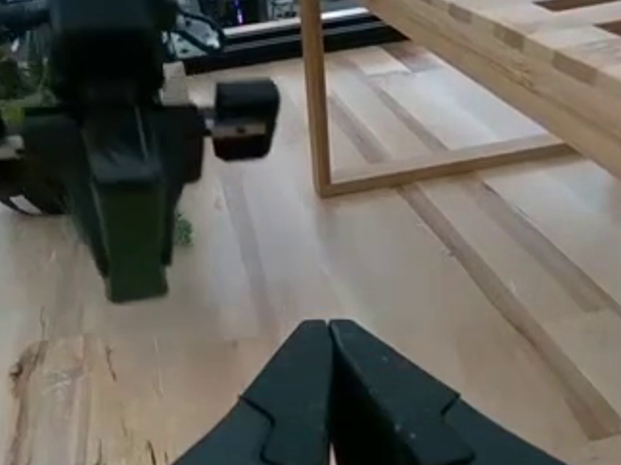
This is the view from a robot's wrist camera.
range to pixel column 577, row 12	15.7 cm
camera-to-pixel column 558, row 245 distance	35.8 cm
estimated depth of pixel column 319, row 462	6.2 cm
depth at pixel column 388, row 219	39.9 cm
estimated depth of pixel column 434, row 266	34.8 cm
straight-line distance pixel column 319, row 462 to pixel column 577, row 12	13.8 cm
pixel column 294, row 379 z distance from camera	8.0 cm
